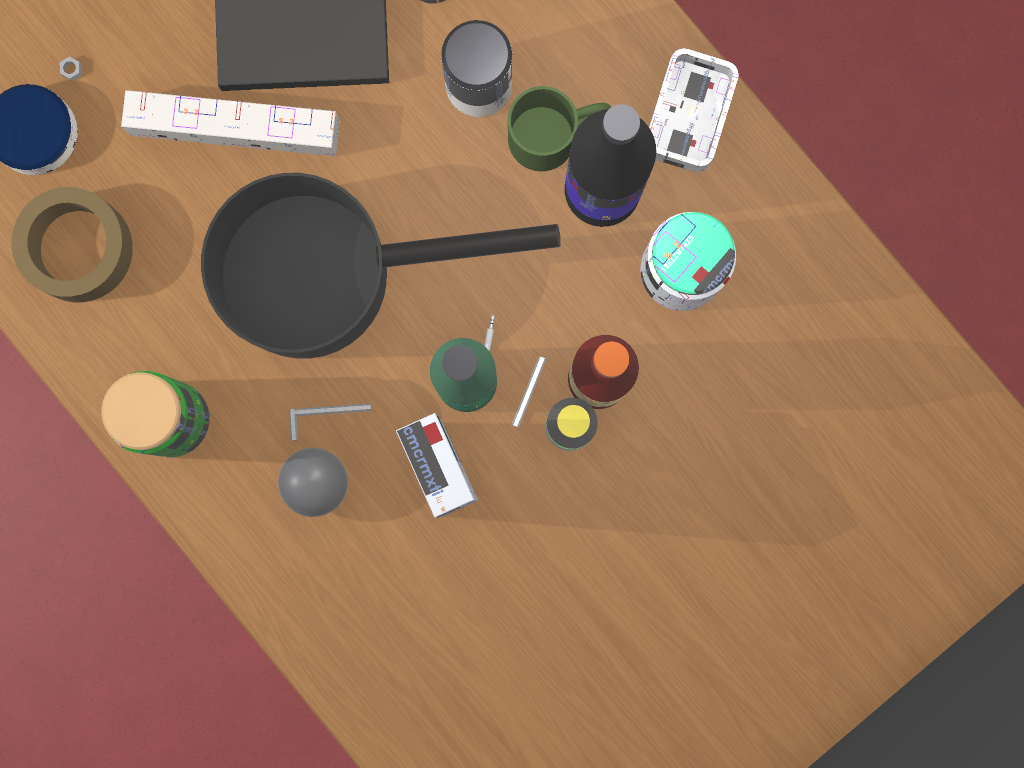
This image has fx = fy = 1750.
The tray seen at (692, 109) and the spot at (561, 144): distance (meters)?
0.14 m
The bottle seen at (603, 371) and the nut seen at (75, 73): distance (meters)?
0.64 m
The can seen at (477, 68) and the spot at (298, 182): distance (meters)?
0.20 m
The spot at (459, 505) and the spot at (203, 766): distance (meters)?
1.12 m
The spot at (224, 23) and the spot at (723, 53): distance (meters)?
1.03 m
How far away does the bottle seen at (603, 371) sit from the point where this was shot (meters)?
1.49 m
